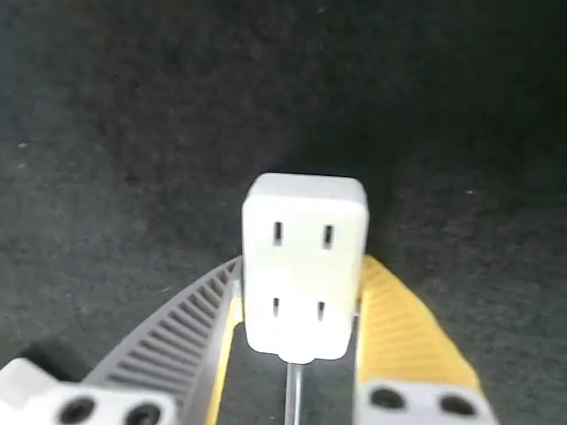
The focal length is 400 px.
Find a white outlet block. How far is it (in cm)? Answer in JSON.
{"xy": [303, 239], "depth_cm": 10.2}
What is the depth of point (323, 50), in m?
0.102
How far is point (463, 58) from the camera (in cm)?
9.7
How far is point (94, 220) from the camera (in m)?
0.136
